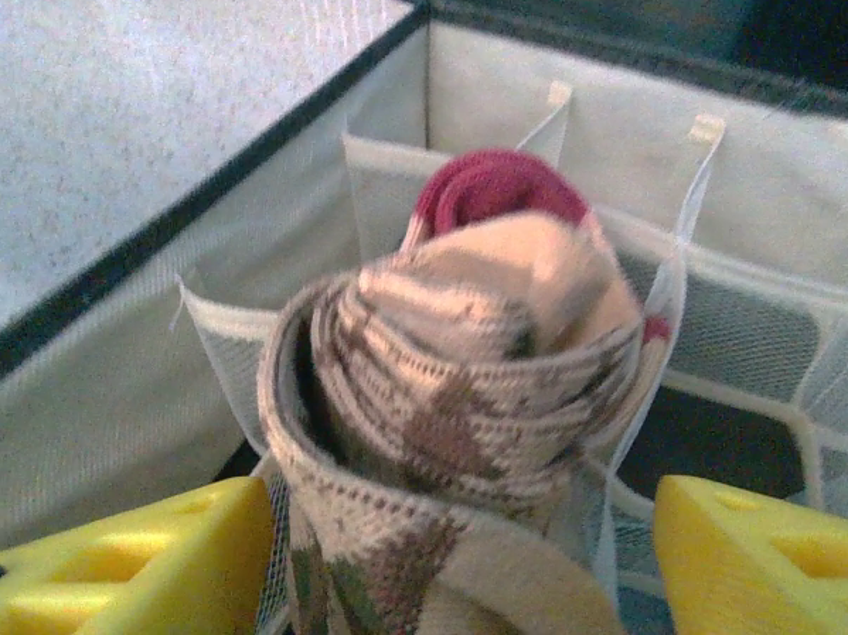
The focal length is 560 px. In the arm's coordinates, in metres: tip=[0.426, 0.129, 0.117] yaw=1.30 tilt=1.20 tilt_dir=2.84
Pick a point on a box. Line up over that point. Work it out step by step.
Box: pixel (140, 366)
Where the gripper would land: (462, 506)
Error right in the image ≈ -0.079 m
Error up in the image ≈ 0.046 m
Image right, in the arm's axes = (cos(yaw), sin(yaw)) = (cos(1.30), sin(1.30)) = (0.267, 0.964)
Image up, in the arm's axes = (-sin(yaw), cos(yaw)) = (-0.964, 0.267)
Move = error right · image right + error up · image up = -0.079 · (0.267, 0.964) + 0.046 · (-0.964, 0.267) = (-0.065, -0.064) m
New position = tip + move = (0.426, 0.129) + (-0.065, -0.064) = (0.361, 0.065) m
Length of the move = √((-0.065)² + (-0.064)²) = 0.091 m
Lined up before moving (within 0.02 m)? 0.091 ≥ 0.02, so no
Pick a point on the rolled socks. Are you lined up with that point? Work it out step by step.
Rolled socks: pixel (466, 352)
Where the gripper would land: (462, 506)
Error right in the image ≈ -0.001 m
Error up in the image ≈ 0.021 m
Image right, in the arm's axes = (cos(yaw), sin(yaw)) = (cos(1.30), sin(1.30)) = (0.267, 0.964)
Image up, in the arm's axes = (-sin(yaw), cos(yaw)) = (-0.964, 0.267)
Move = error right · image right + error up · image up = -0.001 · (0.267, 0.964) + 0.021 · (-0.964, 0.267) = (-0.021, 0.005) m
New position = tip + move = (0.426, 0.129) + (-0.021, 0.005) = (0.405, 0.134) m
Length of the move = √((-0.021)² + 0.005²) = 0.022 m
Lined up (within 0.02 m)? 0.022 ≥ 0.02, so no
